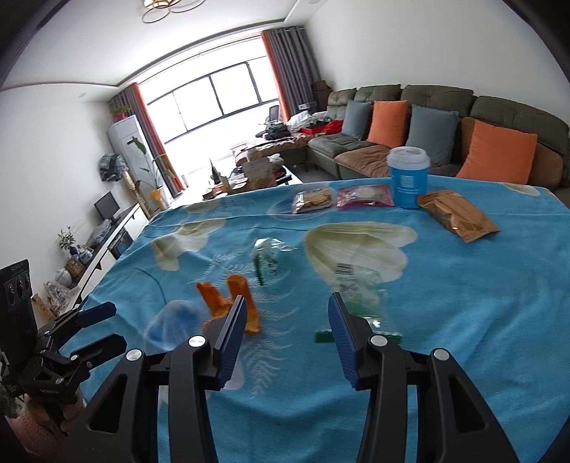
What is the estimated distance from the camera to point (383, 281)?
18.5 cm

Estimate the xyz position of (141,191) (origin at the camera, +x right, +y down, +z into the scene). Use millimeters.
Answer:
(-2276, -863, 2794)

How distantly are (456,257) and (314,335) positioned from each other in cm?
16.2

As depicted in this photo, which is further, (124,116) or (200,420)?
(124,116)

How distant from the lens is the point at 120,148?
2386 millimetres

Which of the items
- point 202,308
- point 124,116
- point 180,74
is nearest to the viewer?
point 202,308

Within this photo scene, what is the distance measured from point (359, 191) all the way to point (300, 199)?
0.303ft

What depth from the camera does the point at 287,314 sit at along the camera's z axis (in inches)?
7.39

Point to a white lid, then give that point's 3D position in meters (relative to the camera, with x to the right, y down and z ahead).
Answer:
(408, 156), at (0.153, -0.113, 0.228)

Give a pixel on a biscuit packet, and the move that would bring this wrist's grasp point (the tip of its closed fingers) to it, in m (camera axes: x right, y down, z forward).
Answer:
(314, 199), offset (0.039, -0.107, 0.189)

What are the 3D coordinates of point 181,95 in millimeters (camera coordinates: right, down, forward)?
(-2310, -3306, 3516)

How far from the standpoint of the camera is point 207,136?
167.29 inches

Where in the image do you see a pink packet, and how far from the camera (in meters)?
[363,196], 0.300 meters

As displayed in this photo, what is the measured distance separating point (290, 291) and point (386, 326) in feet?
0.314

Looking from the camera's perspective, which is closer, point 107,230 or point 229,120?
point 107,230

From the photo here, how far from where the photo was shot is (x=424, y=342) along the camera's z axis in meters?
0.128

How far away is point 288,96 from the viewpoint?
2.998 metres

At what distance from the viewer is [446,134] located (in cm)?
90.4

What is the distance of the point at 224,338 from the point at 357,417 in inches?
3.99

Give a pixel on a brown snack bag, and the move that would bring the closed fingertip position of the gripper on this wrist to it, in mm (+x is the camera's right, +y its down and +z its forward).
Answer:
[455, 213], offset (198, -76, 71)

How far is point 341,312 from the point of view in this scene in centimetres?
9.8
